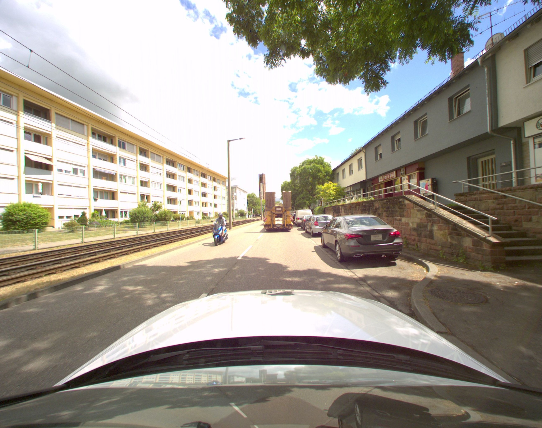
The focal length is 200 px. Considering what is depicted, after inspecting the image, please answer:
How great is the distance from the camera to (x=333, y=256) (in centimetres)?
731

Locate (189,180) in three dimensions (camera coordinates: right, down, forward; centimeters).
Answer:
(-2091, -777, 4969)

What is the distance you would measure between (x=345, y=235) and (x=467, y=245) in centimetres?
283

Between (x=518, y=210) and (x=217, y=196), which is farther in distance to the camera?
(x=217, y=196)

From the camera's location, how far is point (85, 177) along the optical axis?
25.5 metres

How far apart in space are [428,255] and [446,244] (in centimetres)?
59

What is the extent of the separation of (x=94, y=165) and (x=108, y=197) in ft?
16.1

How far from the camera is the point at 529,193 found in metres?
5.35

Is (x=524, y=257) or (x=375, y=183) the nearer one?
(x=524, y=257)

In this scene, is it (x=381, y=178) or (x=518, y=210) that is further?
(x=381, y=178)

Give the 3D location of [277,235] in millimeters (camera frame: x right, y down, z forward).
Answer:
(213, 1622, 14734)

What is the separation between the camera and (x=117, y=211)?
29.4 m

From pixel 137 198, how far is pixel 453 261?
128 feet

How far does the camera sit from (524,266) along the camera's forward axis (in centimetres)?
435

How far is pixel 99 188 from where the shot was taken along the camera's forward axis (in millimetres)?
26940

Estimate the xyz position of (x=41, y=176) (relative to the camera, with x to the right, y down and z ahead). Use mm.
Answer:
(-24151, -3683, 20985)

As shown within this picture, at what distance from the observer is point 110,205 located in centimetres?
2829

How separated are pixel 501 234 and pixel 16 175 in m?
33.9

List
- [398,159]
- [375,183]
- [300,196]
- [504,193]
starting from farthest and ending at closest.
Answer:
[300,196], [375,183], [398,159], [504,193]

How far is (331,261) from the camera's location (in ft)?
21.2

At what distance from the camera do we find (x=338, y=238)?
6.34m

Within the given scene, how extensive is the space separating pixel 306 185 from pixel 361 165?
41.4 feet

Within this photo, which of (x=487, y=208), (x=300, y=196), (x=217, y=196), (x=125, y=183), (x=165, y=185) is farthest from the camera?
(x=217, y=196)
